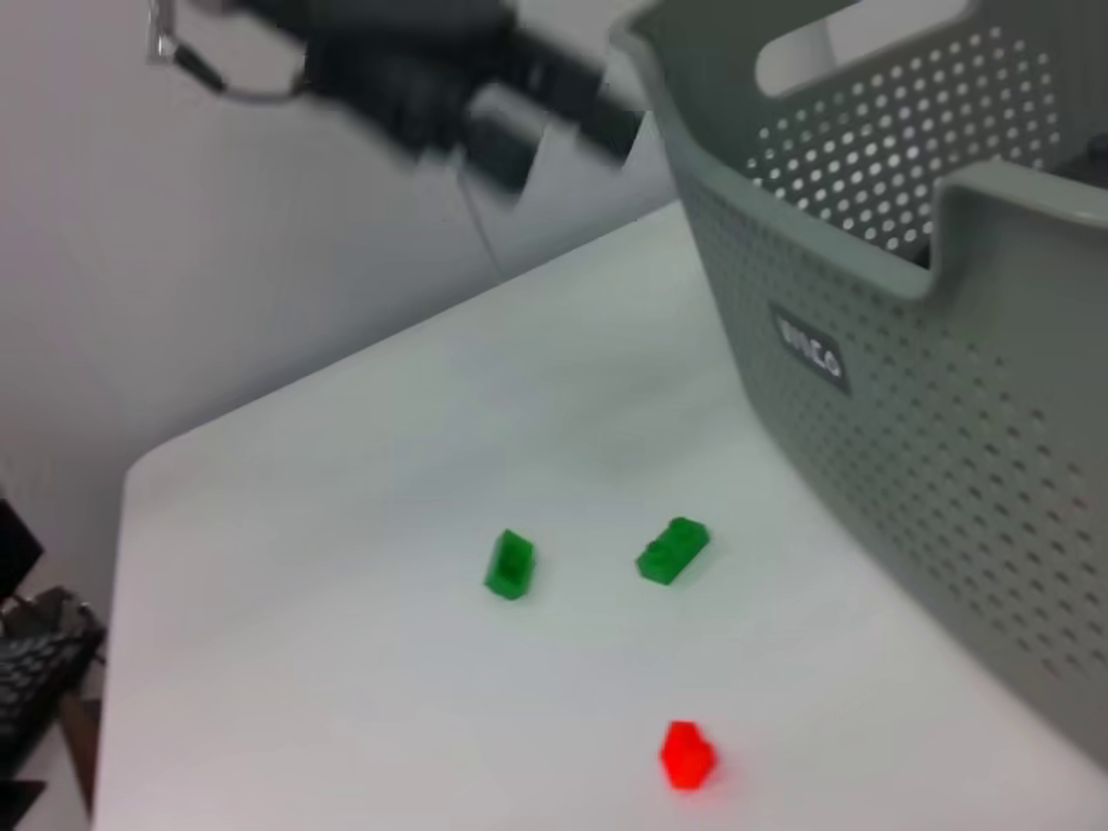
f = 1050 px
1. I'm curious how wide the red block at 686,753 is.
approx. 0.019 metres
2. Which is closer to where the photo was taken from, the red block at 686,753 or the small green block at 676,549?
the red block
